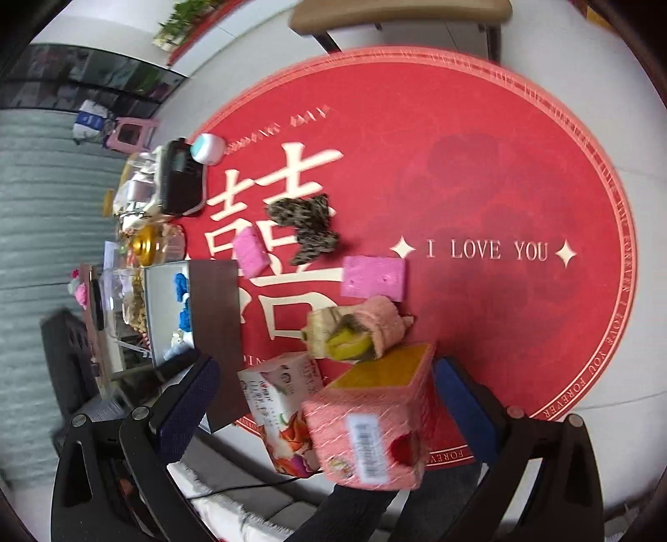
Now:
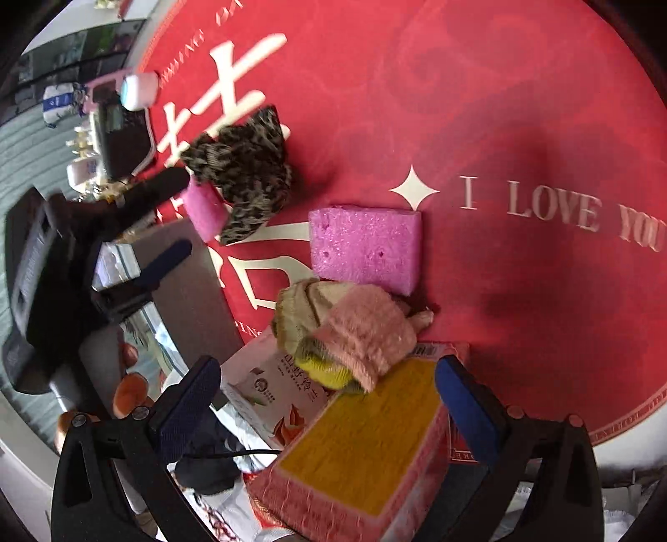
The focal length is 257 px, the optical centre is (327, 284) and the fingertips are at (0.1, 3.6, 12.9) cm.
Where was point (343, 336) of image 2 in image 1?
[366, 314]
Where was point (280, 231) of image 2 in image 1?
[313, 275]
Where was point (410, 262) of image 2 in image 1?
[401, 283]
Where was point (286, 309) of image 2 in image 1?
[316, 320]
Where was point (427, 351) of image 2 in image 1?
[411, 344]
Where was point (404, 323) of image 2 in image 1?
[399, 317]
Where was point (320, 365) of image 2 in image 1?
[350, 334]
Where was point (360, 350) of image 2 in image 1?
[376, 321]
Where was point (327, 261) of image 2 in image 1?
[352, 285]
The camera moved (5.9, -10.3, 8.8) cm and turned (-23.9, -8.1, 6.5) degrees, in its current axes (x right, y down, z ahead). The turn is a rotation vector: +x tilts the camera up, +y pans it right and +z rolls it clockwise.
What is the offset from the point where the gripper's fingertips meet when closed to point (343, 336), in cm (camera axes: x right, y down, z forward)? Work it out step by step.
Match in image 1: (366, 314)
Lens distortion: small
With the camera's turn undone = (366, 314) rotated by (23.9, 8.1, -6.5) degrees = (404, 196)
Shift in y = 196 − 336 = -140 px
Pixels from centre = 196 − 284 = -88 px
Depth = (focal length × move down − pixels from centre × move ahead) / shift = (257 × (-10.3) − (-88) × 8.8) / (-140) = (-2647.1 − (-774.4)) / (-140) = -1872.7 / (-140) = 13.4 cm
Right of the camera = (x − centre x) × depth / focal length = (343 − 327) × 13.4 / 257 = 0.8 cm
Down from the camera = (y − centre y) × depth / focal length = (336 − 284) × 13.4 / 257 = 2.7 cm
From the fingertips = (right, down, depth) − fingertips = (0.8, 2.7, 13.4) − (0.1, 3.6, 12.9) = (0.7, -0.9, 0.5) cm
Between the fingers? maybe
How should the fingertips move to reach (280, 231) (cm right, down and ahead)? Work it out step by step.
Match in image 1: (313, 275)
Lens distortion: small
With the camera's turn undone = (313, 275) rotated by (23.9, 8.1, -6.5) degrees = (343, 159)
Shift in y = 159 − 231 = -72 px
Pixels from centre = 159 − 284 = -125 px
Depth = (focal length × move down − pixels from centre × move ahead) / shift = (257 × (-10.3) − (-125) × 8.8) / (-72) = (-2647.1 − (-1100)) / (-72) = -1547.1 / (-72) = 21.5 cm
Right of the camera ≈ -4.0 cm
Down from the camera ≈ -4.6 cm
From the fingertips = (right, down, depth) − fingertips = (-4.0, -4.6, 21.5) − (0.1, 3.6, 12.9) = (-4.1, -8.2, 8.6) cm
Between the fingers? no
